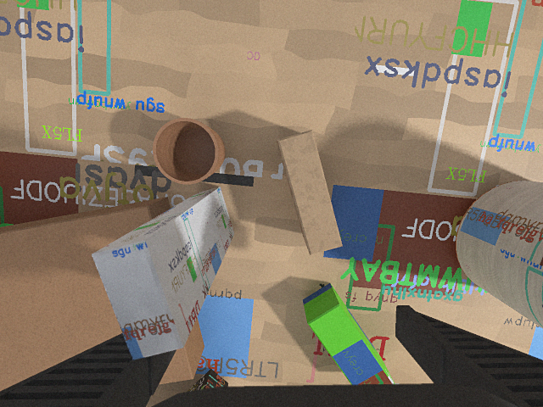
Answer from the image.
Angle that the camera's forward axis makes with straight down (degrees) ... 10
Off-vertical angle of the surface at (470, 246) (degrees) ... 0
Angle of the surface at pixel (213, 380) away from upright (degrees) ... 0
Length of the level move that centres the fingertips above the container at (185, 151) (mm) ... 87
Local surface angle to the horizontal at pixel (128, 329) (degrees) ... 0
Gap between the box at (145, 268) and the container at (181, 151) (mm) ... 7
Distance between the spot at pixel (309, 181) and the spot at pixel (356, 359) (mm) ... 111
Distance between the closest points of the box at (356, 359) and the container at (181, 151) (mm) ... 100
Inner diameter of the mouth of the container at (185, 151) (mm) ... 30
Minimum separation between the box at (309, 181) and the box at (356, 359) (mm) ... 37
